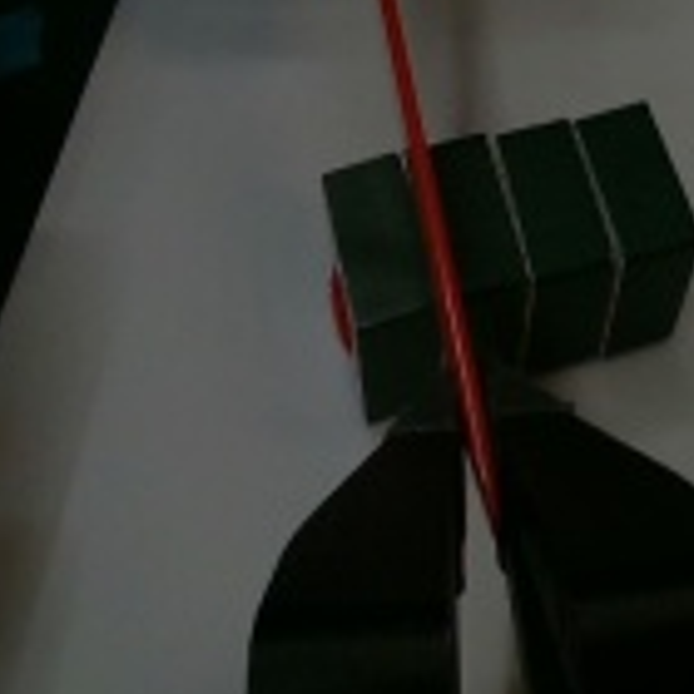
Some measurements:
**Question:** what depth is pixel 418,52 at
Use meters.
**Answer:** 0.234 m

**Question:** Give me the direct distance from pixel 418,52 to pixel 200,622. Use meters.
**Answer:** 0.138 m

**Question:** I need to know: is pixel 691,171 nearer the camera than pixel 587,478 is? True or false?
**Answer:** false

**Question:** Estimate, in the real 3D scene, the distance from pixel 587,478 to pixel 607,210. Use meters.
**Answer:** 0.083 m

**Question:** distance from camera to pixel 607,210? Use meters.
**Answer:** 0.160 m

